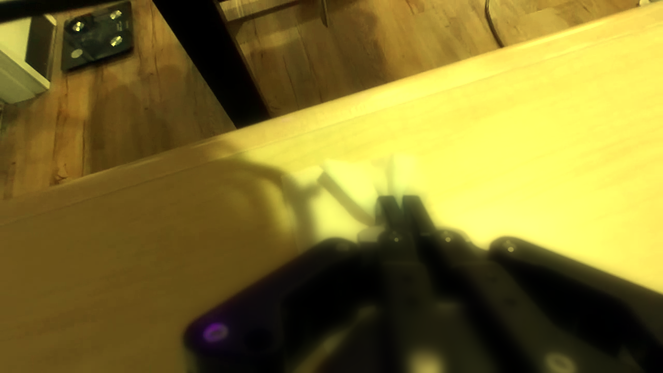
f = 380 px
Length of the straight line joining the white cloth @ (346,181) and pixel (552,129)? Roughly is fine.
105 millimetres

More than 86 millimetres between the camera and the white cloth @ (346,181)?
yes

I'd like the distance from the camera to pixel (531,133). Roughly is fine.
187 millimetres

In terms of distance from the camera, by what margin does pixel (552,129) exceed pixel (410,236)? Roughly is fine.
54 millimetres

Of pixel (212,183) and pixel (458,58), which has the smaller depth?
pixel (212,183)

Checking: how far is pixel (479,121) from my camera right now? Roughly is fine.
195 millimetres

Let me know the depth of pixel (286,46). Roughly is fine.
1314 millimetres

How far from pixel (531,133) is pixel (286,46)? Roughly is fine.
1245 millimetres

